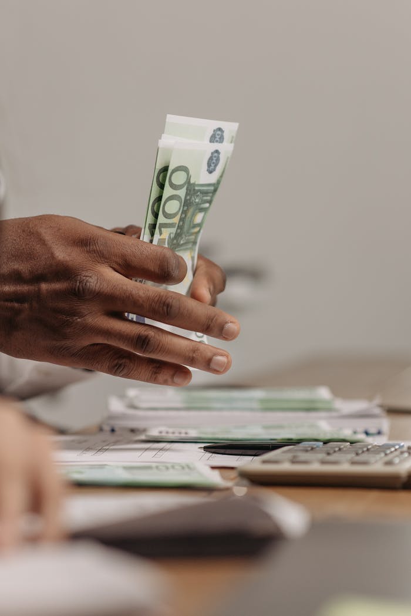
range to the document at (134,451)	964 millimetres
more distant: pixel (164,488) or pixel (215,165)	pixel (215,165)
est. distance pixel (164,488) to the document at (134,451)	153 millimetres
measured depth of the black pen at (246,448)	954 millimetres
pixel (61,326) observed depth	1051 millimetres
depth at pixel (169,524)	647 millimetres
